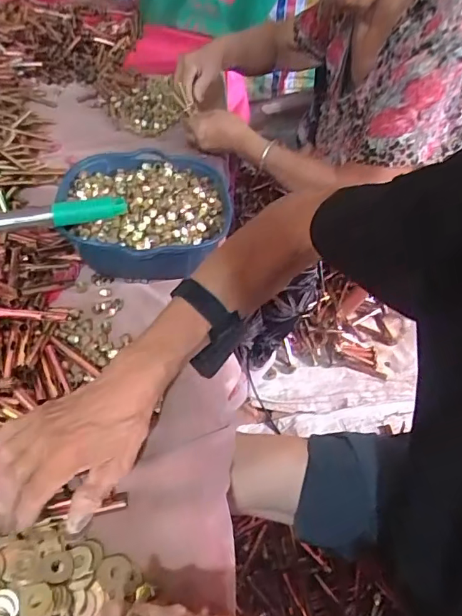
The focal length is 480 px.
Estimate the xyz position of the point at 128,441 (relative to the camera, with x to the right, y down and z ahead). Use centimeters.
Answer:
(-9.0, 11.7, 42.4)

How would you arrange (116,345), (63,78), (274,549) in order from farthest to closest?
1. (63,78)
2. (274,549)
3. (116,345)

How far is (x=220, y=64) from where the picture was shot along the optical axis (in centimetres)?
93.0

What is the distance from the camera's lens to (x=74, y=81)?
1075 millimetres

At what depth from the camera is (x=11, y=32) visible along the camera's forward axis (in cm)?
111.1

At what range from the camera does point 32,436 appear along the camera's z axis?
0.420m

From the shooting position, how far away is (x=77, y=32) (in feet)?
4.001

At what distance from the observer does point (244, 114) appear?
1594mm

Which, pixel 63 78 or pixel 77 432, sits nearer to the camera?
pixel 77 432

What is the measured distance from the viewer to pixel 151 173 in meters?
0.707

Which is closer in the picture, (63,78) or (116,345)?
(116,345)

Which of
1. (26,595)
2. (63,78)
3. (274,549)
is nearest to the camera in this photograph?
(26,595)

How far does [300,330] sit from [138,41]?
0.836 m

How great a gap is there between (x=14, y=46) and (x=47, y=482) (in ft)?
3.508

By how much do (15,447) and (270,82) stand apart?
1409mm

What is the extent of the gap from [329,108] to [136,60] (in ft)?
1.771

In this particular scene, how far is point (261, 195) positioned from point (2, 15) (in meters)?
0.752

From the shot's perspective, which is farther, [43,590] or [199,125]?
[199,125]

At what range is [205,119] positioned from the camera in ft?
2.658

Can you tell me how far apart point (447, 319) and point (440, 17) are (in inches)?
18.30

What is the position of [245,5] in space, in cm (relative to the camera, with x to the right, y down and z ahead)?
(3.9, -79.5, 127.2)

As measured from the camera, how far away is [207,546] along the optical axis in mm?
432

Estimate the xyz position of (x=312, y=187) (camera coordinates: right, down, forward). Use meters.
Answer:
(0.126, -0.186, 0.749)
